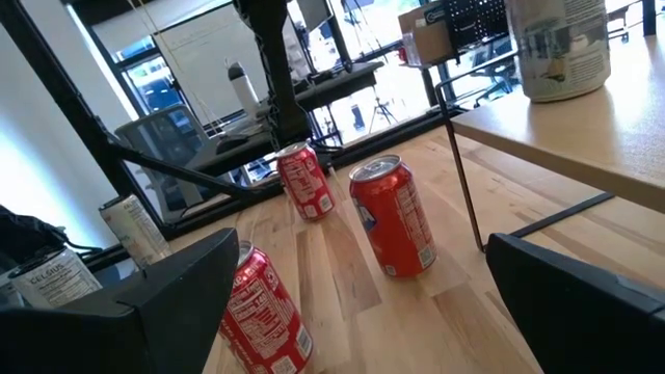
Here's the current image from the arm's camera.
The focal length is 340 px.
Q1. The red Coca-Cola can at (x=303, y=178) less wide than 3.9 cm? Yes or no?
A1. no

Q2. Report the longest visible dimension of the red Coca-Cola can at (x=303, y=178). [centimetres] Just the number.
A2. 12.8

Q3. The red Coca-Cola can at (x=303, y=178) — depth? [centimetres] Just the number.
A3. 54.4

